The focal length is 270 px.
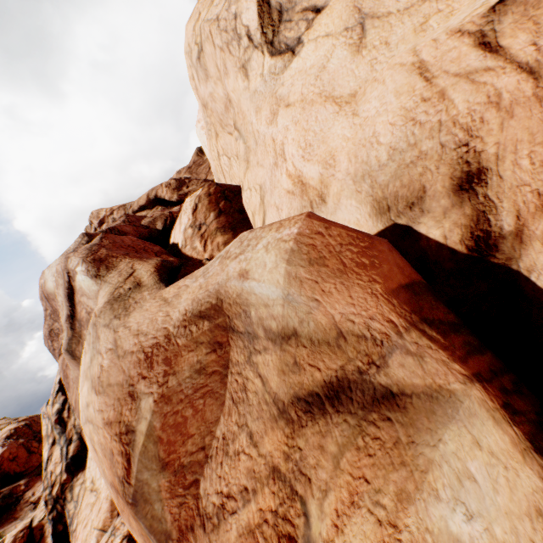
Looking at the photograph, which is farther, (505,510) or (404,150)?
(404,150)

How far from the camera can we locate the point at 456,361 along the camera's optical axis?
2.94 m

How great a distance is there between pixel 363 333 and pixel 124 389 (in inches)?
156

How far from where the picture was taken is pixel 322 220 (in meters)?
3.82

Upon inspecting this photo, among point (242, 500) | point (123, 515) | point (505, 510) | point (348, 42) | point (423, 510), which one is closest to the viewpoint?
point (505, 510)

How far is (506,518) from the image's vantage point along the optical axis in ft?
7.97

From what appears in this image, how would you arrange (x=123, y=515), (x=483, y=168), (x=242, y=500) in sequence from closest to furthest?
(x=483, y=168)
(x=242, y=500)
(x=123, y=515)

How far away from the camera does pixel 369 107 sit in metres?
4.76

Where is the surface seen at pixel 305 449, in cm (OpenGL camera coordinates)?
(43, -228, -348)

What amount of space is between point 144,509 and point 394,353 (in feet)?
14.1

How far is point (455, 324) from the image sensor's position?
10.6 ft

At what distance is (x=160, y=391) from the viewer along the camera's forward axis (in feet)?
14.3

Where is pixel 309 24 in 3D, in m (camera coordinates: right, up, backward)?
(0.91, 5.99, -6.57)

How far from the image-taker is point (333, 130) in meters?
5.32

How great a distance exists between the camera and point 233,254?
4.26m

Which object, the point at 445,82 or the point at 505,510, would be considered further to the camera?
the point at 445,82

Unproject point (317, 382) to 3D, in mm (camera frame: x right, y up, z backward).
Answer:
(597, -1430, -3506)

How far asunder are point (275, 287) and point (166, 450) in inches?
120

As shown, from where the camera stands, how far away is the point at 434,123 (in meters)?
3.87

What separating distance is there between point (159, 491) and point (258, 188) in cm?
641

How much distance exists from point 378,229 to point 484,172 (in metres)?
1.49

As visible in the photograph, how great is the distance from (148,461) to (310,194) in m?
5.31

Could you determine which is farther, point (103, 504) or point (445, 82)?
point (103, 504)
